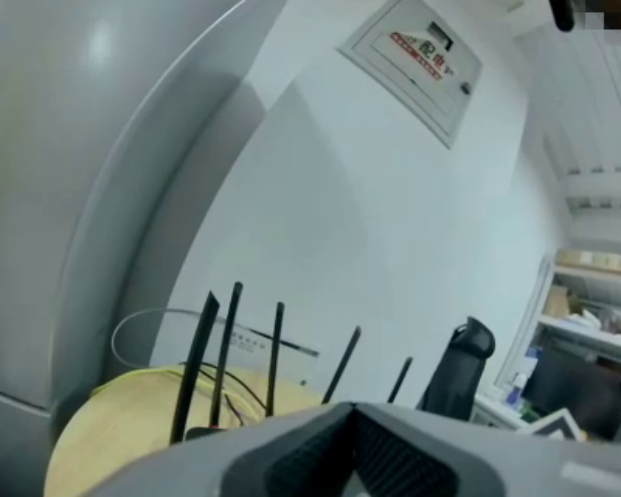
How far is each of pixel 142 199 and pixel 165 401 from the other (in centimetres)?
38.0

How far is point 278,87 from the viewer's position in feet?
2.40

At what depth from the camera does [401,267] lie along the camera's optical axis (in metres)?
0.65

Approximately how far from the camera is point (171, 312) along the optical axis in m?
0.49

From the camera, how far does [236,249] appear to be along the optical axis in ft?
1.73

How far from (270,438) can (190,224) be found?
2.320 ft

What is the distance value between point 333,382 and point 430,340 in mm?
545

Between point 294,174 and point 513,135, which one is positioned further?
point 513,135

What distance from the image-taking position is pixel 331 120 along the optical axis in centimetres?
57.7

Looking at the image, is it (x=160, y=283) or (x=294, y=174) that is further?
(x=160, y=283)

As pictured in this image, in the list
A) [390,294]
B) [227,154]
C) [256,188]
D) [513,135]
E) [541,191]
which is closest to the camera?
[256,188]

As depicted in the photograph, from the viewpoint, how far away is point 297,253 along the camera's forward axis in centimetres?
56.5

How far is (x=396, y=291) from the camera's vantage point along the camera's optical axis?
645mm

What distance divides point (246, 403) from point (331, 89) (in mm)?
737

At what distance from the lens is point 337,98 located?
579 mm

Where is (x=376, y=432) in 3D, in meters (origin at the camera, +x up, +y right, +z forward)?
(-0.072, 0.025, 0.072)

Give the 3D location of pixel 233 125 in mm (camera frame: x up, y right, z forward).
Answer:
(386, -241, 699)

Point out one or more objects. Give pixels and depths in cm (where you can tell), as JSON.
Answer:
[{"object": "table", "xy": [117, 432]}, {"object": "antennas", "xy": [196, 359], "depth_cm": 17.5}]
